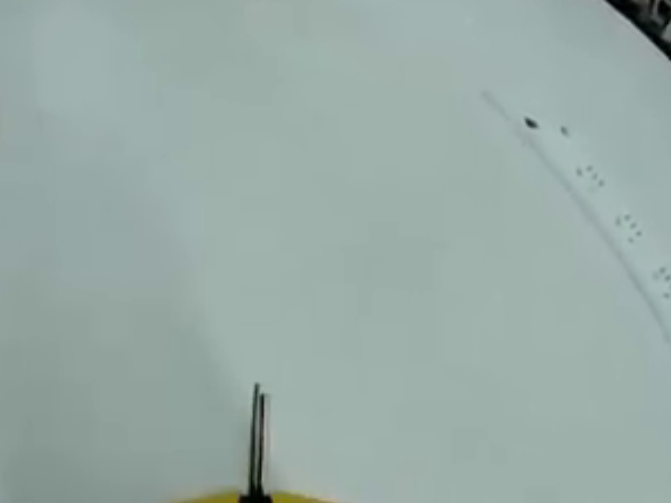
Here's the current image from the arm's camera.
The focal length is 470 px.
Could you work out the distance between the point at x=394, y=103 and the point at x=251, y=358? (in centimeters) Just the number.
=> 17.7
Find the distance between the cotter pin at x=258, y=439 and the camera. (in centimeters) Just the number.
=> 14.4
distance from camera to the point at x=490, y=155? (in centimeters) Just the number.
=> 26.8
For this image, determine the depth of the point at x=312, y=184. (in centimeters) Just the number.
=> 21.5
